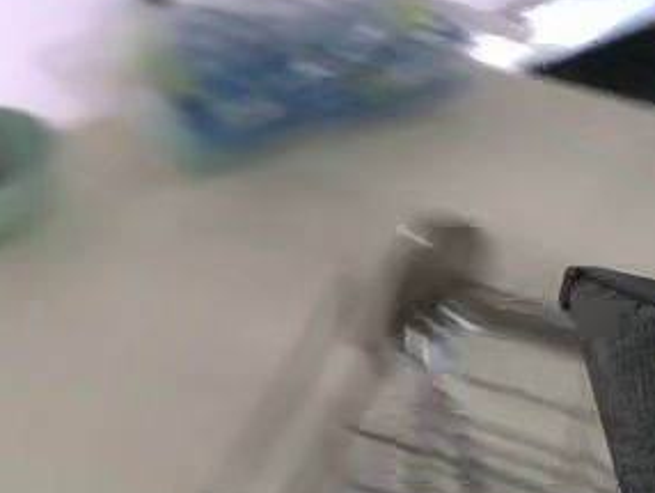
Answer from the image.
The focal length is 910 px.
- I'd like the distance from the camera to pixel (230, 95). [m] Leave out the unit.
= 0.704
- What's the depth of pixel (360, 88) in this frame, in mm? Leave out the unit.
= 759
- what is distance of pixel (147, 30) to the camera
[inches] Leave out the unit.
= 30.3
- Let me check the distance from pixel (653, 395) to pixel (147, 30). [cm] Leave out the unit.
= 73.1
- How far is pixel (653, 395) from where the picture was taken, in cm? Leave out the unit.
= 9.3
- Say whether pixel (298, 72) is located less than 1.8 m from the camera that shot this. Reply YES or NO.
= YES
